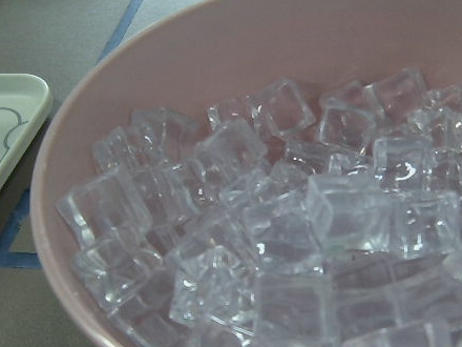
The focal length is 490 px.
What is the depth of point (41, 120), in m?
0.317
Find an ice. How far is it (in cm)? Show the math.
Pixel: (295, 322)
Edge pixels: (256, 314), (334, 314)
Apparent span = 334 - 256 = 78 px
Real span ~ 2.3 cm
Distance = focal length * real span / apparent span = 490 * 2.3 / 78 = 14.4 cm
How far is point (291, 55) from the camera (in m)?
0.237
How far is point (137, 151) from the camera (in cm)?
18.8
